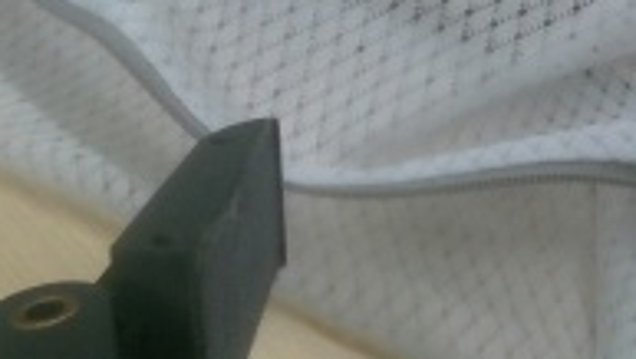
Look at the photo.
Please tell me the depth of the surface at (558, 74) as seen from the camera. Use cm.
15.5
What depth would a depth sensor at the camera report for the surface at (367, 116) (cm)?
16.8
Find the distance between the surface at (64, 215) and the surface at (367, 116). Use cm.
8.3
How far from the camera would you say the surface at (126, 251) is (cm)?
7.2
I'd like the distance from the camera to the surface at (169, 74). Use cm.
16.8
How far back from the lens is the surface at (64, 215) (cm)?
19.4
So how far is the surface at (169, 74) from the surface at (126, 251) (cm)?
10.2
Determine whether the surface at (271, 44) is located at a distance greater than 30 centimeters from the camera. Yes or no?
No
